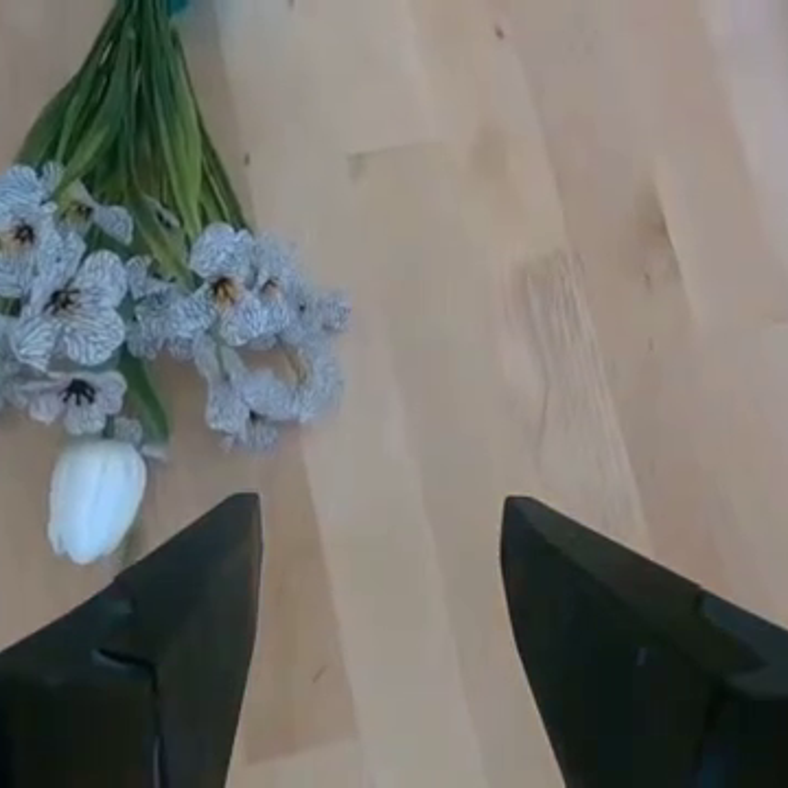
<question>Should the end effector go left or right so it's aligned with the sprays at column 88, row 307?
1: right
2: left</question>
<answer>2: left</answer>
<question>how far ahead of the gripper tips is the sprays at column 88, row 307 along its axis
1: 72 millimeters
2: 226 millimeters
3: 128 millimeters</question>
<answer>3: 128 millimeters</answer>
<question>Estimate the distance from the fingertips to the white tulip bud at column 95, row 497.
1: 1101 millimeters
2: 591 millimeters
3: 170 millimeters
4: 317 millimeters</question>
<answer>3: 170 millimeters</answer>
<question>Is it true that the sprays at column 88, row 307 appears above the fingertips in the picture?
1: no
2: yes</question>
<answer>2: yes</answer>
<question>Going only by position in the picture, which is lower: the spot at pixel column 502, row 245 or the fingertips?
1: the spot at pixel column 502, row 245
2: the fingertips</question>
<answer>2: the fingertips</answer>
